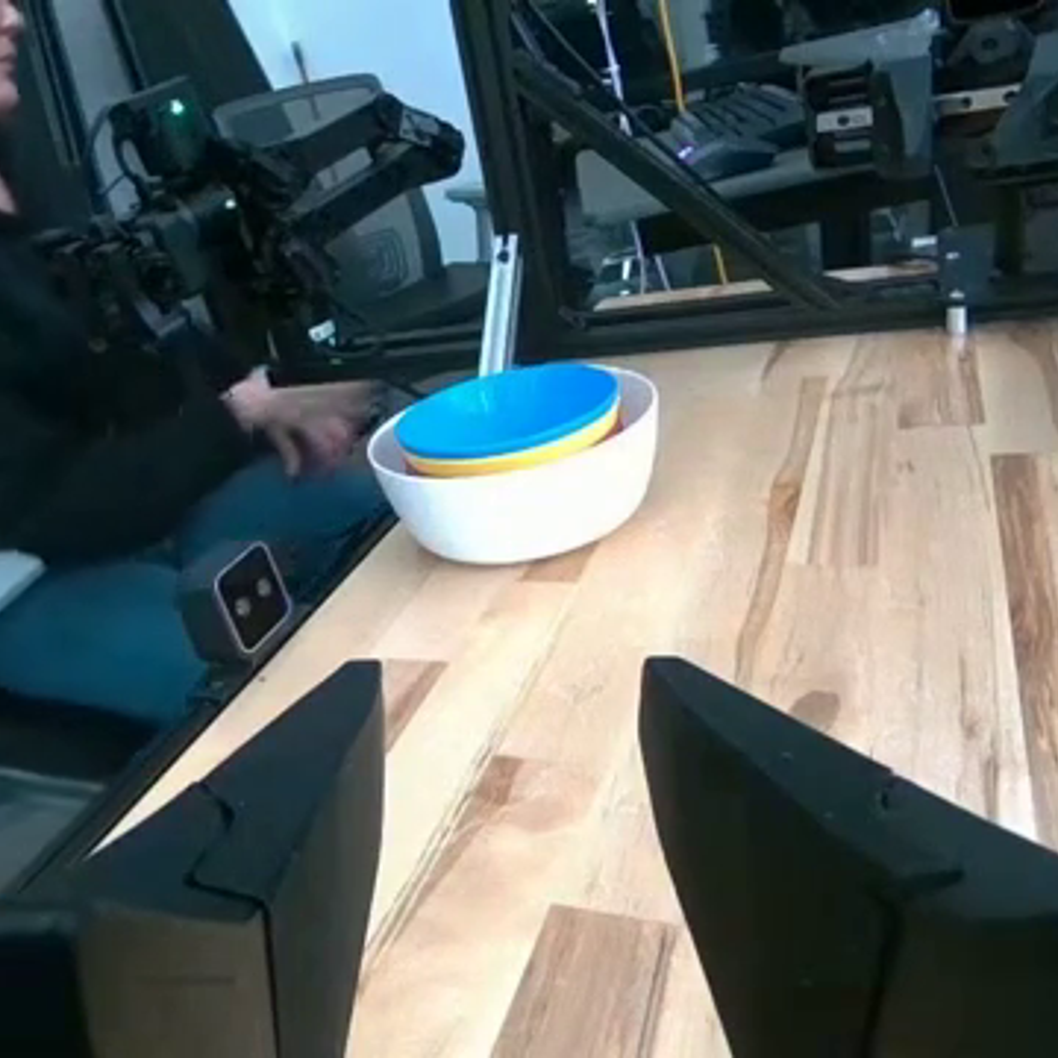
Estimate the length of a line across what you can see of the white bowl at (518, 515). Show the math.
Physical size: about 14.2 cm
Edges: (391, 505), (655, 445)
Size in the image = sqrt((655 - 391)^2 + (505 - 445)^2) = 271 px
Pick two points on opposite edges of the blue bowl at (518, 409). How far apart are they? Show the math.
Physical size: about 12.2 cm
Edges: (397, 440), (617, 385)
Size in the image = sqrt((617 - 397)^2 + (440 - 385)^2) = 227 px
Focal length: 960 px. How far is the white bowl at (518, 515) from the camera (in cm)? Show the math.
Depth = focal length * physical size / size in the image = 960 * 14.2 / 271 = 50.3 cm
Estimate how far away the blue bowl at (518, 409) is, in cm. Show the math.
Depth = focal length * physical size / size in the image = 960 * 12.2 / 227 = 51.6 cm
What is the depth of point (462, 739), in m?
0.382
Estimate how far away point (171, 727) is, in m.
0.437
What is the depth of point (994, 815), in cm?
28.8
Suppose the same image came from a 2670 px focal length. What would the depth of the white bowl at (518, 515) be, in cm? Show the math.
Depth = focal length * physical size / size in the image = 2670 * 14.2 / 271 = 139.9 cm
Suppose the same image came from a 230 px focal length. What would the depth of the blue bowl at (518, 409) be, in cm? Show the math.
Depth = focal length * physical size / size in the image = 230 * 12.2 / 227 = 12.4 cm
